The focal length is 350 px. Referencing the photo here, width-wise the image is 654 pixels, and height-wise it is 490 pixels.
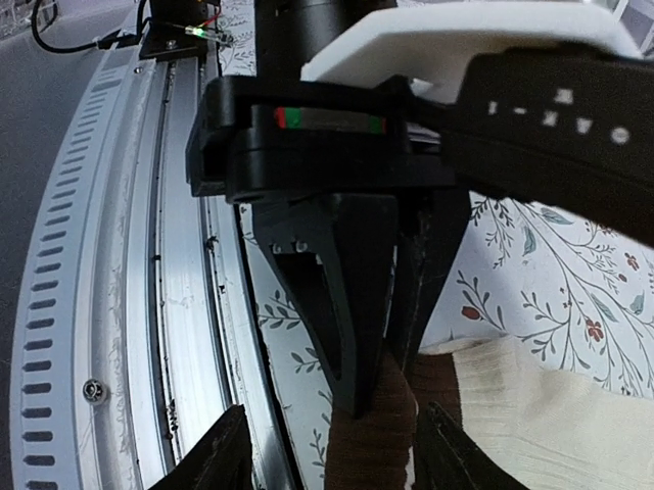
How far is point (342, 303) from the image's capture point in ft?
0.298

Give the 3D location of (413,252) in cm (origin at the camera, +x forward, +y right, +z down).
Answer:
(10.5, 2.6, 0.3)

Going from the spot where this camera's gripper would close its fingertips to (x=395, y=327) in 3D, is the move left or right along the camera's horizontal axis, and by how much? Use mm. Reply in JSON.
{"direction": "right", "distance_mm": 21}

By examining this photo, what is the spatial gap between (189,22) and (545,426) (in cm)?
45.9

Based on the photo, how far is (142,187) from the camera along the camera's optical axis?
0.608ft

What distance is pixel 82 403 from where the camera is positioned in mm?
111

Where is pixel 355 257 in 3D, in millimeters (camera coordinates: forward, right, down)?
(85, 6, 4)

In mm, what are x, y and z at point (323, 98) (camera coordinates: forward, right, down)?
(78, -1, -34)

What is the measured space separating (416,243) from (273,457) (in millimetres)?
97

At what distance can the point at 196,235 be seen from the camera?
0.172 metres

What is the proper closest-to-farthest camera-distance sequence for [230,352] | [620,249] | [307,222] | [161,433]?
[307,222] → [161,433] → [230,352] → [620,249]

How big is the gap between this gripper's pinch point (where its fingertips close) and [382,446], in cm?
2.6

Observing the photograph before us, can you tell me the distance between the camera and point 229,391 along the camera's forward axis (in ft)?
0.425

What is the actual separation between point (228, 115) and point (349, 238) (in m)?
0.040

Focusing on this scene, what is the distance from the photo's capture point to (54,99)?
23.4 centimetres

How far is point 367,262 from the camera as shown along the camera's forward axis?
0.088 metres

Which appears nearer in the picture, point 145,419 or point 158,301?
point 145,419

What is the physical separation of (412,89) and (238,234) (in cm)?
11.7

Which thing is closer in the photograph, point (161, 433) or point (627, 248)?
point (161, 433)

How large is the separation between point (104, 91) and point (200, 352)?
255 millimetres

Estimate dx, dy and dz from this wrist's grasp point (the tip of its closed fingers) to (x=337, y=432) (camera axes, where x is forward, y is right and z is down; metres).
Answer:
(0.016, 0.002, 0.014)

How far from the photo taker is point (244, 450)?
0.088 metres

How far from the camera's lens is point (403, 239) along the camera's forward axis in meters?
0.108

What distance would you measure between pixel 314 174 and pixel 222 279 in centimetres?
10.1

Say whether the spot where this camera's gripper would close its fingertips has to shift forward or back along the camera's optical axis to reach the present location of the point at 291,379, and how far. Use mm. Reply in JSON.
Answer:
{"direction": "forward", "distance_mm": 43}

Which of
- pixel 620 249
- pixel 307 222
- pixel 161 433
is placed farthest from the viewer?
pixel 620 249

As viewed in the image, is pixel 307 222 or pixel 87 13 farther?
pixel 87 13
